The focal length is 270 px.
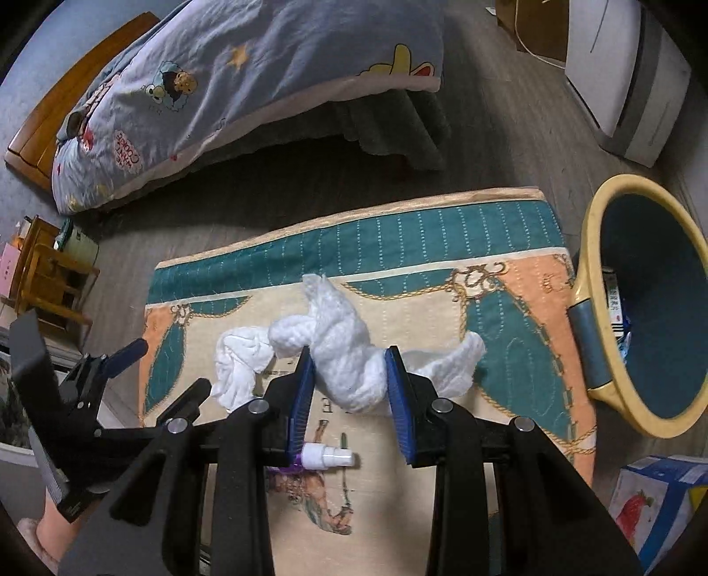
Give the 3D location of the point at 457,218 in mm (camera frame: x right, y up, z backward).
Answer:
(95, 64, -223)

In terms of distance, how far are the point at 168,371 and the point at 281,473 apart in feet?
0.62

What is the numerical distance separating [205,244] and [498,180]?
2.435 ft

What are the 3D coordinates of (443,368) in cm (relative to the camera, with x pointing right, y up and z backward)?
(5.0, -4.2, -13.7)

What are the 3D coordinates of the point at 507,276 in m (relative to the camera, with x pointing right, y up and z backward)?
(0.128, 0.011, -0.195)

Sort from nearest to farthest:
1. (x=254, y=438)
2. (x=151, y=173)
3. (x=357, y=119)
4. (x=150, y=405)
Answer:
1. (x=254, y=438)
2. (x=150, y=405)
3. (x=357, y=119)
4. (x=151, y=173)

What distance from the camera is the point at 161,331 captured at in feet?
0.97

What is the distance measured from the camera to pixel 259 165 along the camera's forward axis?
0.70 meters

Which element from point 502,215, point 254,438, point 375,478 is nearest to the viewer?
point 254,438

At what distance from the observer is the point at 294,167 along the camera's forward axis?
65.4 centimetres

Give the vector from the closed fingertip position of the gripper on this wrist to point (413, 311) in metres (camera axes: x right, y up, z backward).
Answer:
(0.049, 0.020, -0.083)

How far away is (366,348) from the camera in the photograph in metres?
0.13

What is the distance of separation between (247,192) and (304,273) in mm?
546

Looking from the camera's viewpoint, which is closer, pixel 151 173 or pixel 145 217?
pixel 151 173

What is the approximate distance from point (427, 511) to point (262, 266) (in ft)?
0.89

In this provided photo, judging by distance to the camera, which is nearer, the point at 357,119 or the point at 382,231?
the point at 382,231

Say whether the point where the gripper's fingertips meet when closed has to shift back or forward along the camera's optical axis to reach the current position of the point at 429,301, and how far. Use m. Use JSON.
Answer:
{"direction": "forward", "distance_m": 0.082}

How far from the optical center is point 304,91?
0.914ft

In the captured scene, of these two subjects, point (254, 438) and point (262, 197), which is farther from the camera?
point (262, 197)

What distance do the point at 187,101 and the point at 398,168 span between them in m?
0.47

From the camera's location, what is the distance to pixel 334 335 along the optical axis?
127 mm

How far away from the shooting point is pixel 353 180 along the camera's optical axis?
22.81 inches

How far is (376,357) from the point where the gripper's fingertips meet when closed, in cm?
1.3

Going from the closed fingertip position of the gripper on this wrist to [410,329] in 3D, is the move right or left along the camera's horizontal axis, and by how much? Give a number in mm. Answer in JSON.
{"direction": "right", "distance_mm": 46}

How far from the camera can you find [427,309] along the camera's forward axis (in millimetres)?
210

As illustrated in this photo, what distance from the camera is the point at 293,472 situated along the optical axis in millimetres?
196

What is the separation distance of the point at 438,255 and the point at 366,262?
6.3 centimetres
